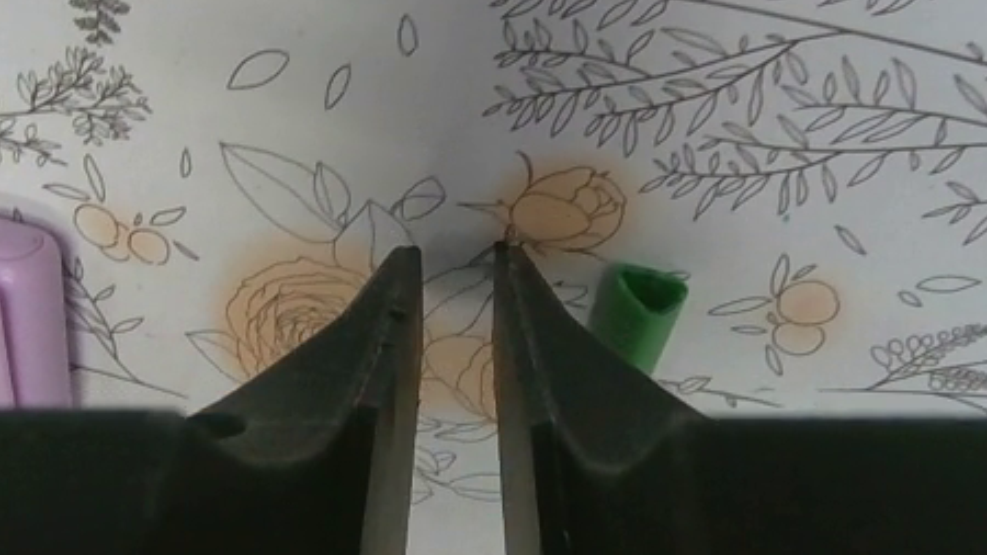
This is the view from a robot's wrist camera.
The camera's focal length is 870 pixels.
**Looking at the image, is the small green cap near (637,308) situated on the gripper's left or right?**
right

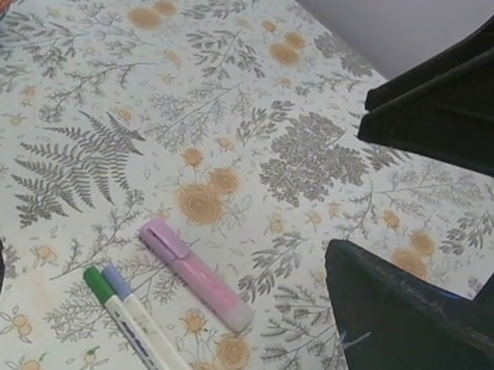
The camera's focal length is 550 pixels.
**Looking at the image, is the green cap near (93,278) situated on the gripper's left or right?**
left

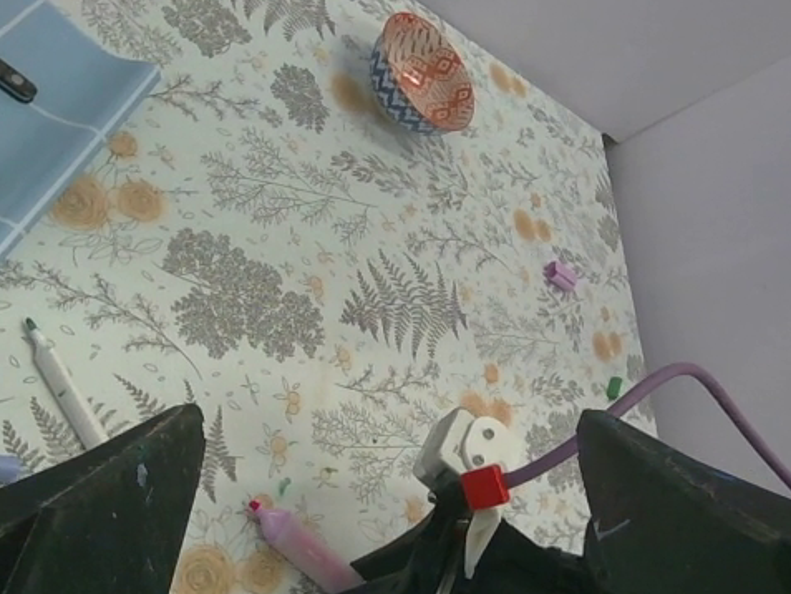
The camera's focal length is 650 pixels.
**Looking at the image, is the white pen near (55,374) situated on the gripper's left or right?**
left

